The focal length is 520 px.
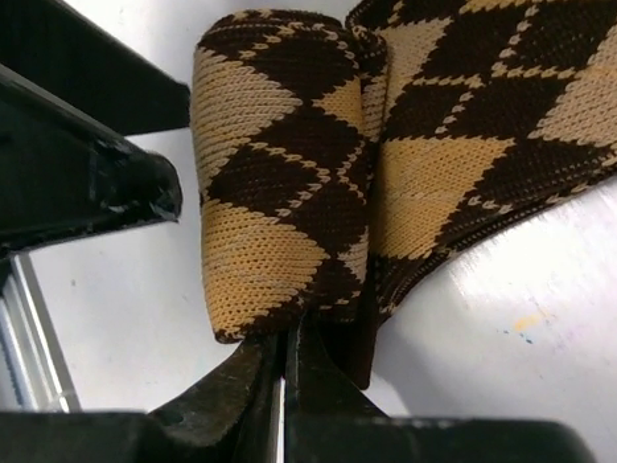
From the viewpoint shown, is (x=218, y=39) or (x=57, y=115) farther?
(x=218, y=39)

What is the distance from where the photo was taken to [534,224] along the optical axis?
0.13 meters

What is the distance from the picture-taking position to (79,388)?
306 millimetres

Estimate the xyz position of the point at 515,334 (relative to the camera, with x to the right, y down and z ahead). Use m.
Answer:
(0.052, 0.026, 0.130)

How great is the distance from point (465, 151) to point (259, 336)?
6.5cm

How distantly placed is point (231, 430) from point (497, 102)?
0.09m

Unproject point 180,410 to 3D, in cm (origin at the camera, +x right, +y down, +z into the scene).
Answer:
(-1.9, 2.7, 7.6)

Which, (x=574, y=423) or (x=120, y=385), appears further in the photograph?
(x=120, y=385)

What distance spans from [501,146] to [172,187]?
0.07 meters

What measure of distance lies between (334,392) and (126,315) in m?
0.20

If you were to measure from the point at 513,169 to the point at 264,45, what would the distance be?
6.3 cm

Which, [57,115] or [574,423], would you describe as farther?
[574,423]

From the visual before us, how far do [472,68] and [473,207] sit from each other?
0.03 m

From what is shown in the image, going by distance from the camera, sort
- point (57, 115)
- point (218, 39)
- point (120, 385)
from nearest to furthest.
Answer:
point (57, 115) → point (218, 39) → point (120, 385)

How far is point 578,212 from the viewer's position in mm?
120

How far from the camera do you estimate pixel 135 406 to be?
26.2cm

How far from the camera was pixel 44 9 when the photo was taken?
0.15 m

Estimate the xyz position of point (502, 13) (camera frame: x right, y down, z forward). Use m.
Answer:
(0.044, -0.049, 0.120)

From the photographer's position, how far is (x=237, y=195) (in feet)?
0.40

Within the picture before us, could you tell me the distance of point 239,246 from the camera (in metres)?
0.12

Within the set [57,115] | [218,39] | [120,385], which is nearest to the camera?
[57,115]

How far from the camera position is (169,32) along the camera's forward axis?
0.734 ft

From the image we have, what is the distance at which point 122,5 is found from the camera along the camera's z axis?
248 millimetres
